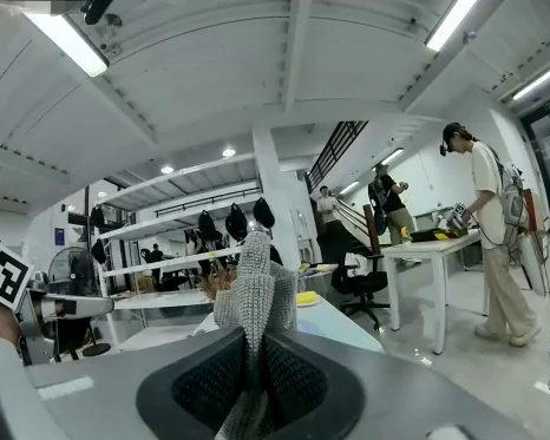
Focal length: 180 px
Input: Please compute the straight-line distance between the grey knitted cloth seen at (253, 284) and the spot at (397, 162). I need it in meters. Tell me briefly.
Output: About 5.74 meters, straight-line.
Input: Please compute the straight-line distance between the spot at (296, 245) and the spot at (310, 359). I need it in meters. Tell me briefly.
Output: About 1.95 meters, straight-line.
Input: Please compute the straight-line distance between the spot at (367, 260) and the spot at (274, 241). I need it in meters. Tell me briefly.
Output: About 1.19 meters, straight-line.
Input: Please compute the straight-line distance between the spot at (104, 136) and the spot at (217, 171). I need it in meters. Tell me briefly.
Output: About 1.92 meters, straight-line.
Input: Give the depth of the grey knitted cloth seen at (253, 284) relative to the camera. I need it in meters. Tell me briefly.
Output: I'd say 0.10 meters.
